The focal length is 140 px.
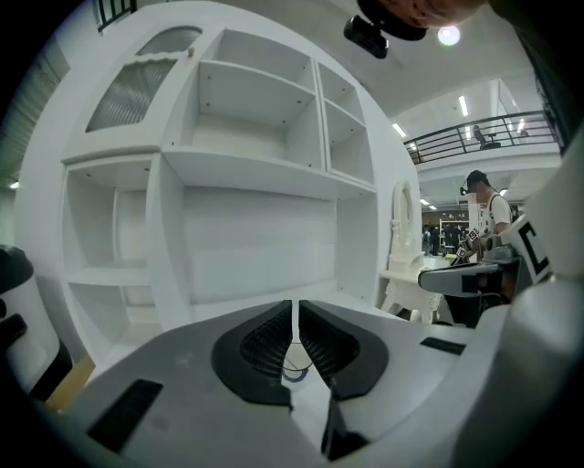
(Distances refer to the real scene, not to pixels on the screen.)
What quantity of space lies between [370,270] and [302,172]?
0.48m

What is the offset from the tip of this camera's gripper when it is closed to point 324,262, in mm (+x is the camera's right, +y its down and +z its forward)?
(150, 95, 573)

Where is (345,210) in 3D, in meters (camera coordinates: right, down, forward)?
(0.257, -0.114, 0.651)

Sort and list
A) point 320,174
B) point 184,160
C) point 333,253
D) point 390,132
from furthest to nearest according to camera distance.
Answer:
point 390,132
point 333,253
point 320,174
point 184,160

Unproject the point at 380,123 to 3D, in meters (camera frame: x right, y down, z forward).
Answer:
(0.880, -1.105, 1.024)

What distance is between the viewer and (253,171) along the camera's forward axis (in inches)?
12.98

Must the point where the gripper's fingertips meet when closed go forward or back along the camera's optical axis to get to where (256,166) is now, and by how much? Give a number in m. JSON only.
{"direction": "forward", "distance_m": 0.194}

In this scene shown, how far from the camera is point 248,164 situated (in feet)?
0.96

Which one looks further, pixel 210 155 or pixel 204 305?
pixel 204 305

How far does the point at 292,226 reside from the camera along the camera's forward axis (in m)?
0.59

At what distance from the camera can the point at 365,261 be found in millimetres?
556

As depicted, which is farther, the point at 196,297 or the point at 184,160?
the point at 196,297

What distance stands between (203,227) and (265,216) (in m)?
0.23

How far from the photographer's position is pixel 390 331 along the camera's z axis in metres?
0.06

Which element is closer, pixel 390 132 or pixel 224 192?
pixel 224 192

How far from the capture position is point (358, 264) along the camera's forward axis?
589 mm

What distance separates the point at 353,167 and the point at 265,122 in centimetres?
44.1

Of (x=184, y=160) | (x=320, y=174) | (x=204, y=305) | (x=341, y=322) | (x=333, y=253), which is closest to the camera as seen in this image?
(x=341, y=322)

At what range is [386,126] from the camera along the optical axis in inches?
43.12

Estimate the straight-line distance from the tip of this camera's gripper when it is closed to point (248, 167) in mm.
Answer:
313

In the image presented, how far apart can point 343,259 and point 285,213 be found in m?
0.37

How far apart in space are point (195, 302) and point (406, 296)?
1.23m

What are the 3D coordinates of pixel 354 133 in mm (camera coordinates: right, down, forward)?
(290, -475, 539)

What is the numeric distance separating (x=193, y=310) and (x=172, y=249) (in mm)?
261

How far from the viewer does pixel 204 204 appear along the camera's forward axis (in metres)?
0.42

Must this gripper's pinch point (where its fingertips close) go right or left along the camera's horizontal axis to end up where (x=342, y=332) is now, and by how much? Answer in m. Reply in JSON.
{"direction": "right", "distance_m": 0.019}

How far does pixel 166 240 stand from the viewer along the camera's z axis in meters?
0.24
